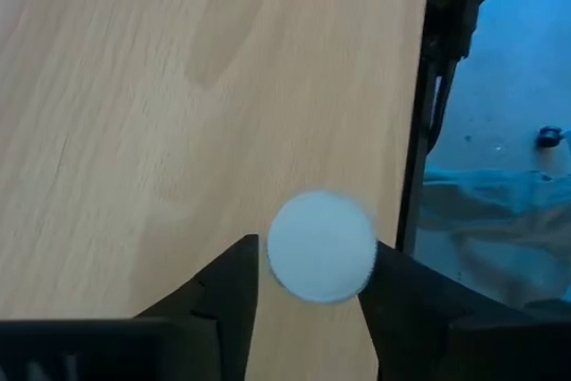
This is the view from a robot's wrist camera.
in-plane offset from the gripper axis to the white cap (centimetres): right: 0.2; up: 1.4
